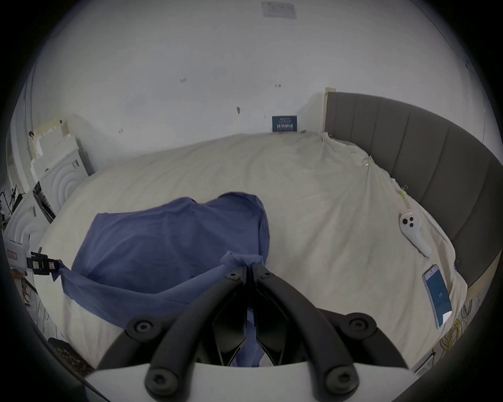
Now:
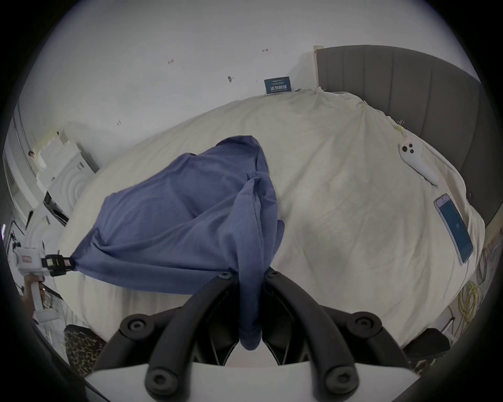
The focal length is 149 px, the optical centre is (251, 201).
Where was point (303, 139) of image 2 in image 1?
[309, 204]
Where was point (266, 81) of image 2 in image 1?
[273, 117]
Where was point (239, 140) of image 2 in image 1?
[242, 196]
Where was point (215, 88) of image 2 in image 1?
[222, 117]
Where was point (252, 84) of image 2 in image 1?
[259, 118]
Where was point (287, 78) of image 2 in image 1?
[294, 118]
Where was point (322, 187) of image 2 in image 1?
[323, 269]
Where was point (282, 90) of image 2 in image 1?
[288, 129]
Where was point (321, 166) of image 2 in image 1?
[325, 243]
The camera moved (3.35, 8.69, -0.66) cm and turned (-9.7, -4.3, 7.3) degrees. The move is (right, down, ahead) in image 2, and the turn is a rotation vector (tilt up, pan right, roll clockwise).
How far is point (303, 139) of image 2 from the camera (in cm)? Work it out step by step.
Match in image 1: (309, 204)
Lens distortion: too large to triangulate
Estimated depth ≈ 34.1 cm
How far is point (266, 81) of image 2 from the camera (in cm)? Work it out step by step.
Match in image 1: (273, 117)
Lens distortion: too large to triangulate
Estimated depth ≈ 79.5 cm
